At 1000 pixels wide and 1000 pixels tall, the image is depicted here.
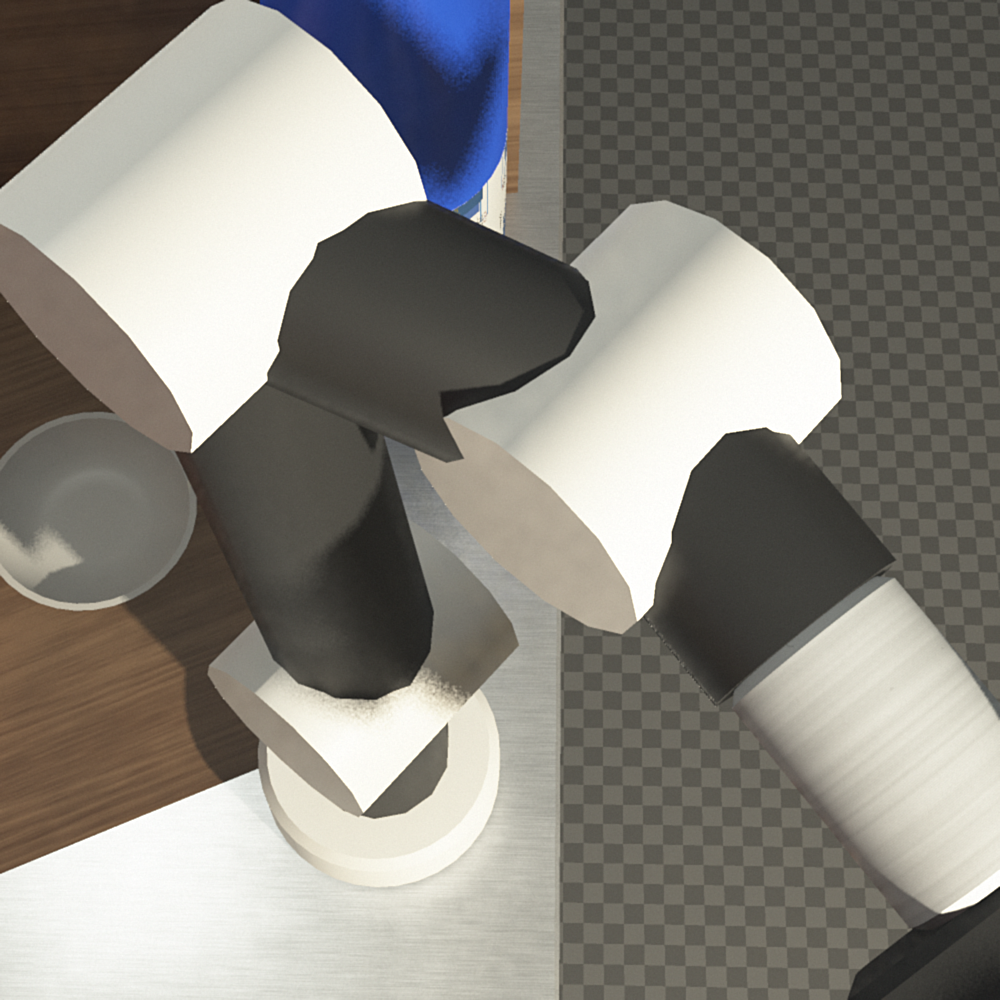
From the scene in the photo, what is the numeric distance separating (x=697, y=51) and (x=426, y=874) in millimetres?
1231

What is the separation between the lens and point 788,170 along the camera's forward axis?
5.996 ft

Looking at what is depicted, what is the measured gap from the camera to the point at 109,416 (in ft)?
2.868

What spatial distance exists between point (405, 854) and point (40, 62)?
1.143 ft

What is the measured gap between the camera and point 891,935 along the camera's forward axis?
1.552 m

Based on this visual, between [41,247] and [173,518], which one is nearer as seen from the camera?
[41,247]

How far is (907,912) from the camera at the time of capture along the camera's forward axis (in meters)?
0.470

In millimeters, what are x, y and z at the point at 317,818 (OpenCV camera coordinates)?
(-72, 125, 791)

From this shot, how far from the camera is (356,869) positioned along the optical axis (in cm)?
78.7

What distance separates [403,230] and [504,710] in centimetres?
40.9

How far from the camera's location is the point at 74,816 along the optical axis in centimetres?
82.6

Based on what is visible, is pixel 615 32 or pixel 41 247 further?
pixel 615 32

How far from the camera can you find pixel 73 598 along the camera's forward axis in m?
0.849

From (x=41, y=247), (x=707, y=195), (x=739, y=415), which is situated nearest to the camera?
(x=41, y=247)

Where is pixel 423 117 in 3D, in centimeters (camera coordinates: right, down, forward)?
(-2.7, -13.3, 69.8)

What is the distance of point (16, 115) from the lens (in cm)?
83.8

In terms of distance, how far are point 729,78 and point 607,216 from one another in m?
0.190
